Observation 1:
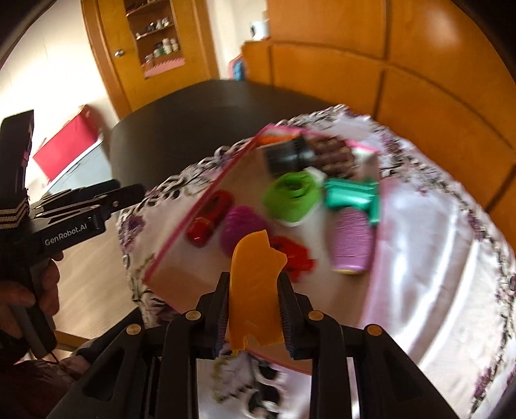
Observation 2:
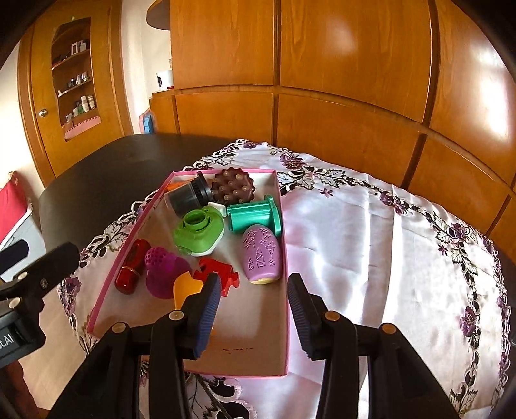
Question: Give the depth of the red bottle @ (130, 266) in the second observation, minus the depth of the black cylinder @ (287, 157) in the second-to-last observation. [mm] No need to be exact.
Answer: -36 mm

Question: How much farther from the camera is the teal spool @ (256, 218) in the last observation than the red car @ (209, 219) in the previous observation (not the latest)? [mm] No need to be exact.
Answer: 34 mm

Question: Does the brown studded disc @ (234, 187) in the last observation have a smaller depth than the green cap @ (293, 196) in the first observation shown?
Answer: No

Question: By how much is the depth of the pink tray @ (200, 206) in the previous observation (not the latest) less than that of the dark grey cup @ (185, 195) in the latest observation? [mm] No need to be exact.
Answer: 39 mm

